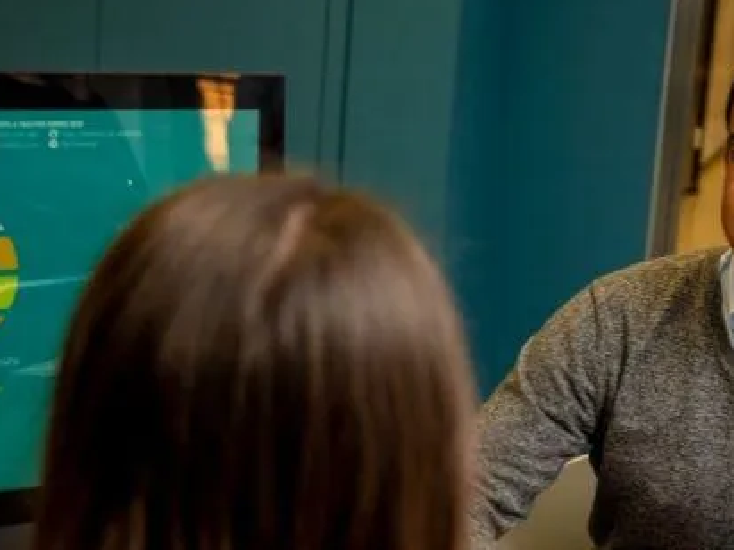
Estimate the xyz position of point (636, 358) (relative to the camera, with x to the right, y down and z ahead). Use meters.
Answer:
(0.31, 0.09, 1.88)

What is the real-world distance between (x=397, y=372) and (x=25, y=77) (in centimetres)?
62

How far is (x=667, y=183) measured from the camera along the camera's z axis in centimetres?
393

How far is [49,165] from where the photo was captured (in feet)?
4.37

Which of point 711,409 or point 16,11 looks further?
point 16,11

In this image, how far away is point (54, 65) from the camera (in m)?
3.76

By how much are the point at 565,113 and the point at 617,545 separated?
2.12 metres

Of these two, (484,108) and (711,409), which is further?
(484,108)

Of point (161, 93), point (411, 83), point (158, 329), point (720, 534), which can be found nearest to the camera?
point (158, 329)

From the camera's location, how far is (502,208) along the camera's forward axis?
399cm

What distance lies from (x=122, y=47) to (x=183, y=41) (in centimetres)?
13

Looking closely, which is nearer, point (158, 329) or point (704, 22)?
point (158, 329)

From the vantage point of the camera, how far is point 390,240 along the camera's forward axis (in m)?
0.81

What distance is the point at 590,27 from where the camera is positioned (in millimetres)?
3857

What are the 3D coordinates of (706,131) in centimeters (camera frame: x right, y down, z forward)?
(81, -35, 395)

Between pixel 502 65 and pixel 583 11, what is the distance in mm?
228

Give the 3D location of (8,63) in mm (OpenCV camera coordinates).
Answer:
(-781, -461, 3723)

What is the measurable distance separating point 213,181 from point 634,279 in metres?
1.18

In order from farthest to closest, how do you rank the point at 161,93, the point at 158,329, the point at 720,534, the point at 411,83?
the point at 411,83, the point at 720,534, the point at 161,93, the point at 158,329

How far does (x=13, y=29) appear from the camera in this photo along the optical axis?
3.73m

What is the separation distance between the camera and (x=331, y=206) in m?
0.82

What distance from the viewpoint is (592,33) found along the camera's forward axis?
12.7 ft

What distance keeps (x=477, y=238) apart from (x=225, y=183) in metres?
3.12
